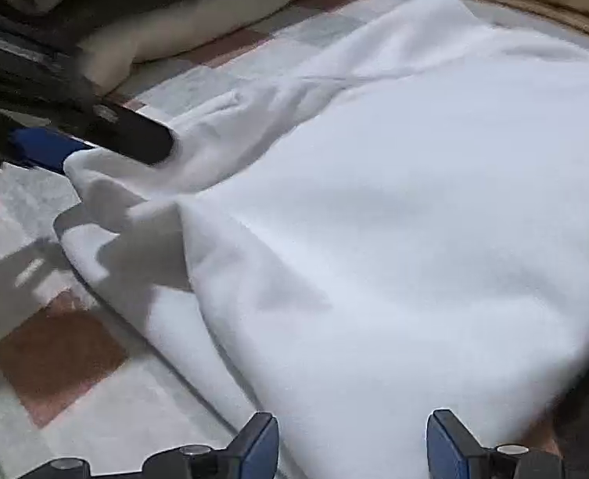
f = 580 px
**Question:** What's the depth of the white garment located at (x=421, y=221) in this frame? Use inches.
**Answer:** That's 8.6 inches.

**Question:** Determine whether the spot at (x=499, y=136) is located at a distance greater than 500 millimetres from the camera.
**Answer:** No

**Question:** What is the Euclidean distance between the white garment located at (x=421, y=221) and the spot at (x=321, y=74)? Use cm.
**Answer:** Around 13.1 centimetres, point to point.

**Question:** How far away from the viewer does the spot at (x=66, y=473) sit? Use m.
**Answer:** Estimated at 0.085 metres.

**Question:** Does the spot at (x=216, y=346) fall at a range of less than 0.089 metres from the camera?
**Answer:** No

